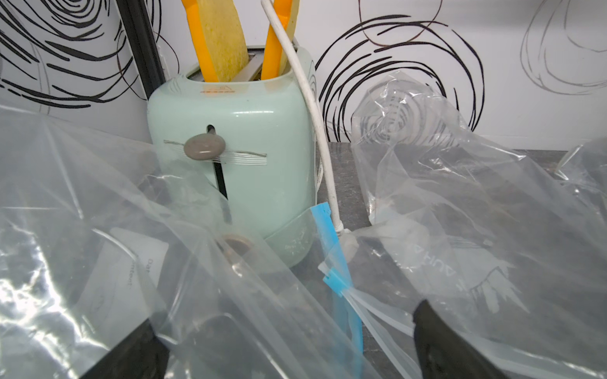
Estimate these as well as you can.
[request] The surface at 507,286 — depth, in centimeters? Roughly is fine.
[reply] around 26 cm
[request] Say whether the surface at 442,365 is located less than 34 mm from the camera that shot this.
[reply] no
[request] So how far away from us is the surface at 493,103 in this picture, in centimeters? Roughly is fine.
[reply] around 46 cm
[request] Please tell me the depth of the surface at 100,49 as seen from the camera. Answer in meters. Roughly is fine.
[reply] around 0.35 m
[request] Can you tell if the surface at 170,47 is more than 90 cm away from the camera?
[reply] no
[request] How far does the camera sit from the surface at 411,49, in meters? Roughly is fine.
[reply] around 0.42 m
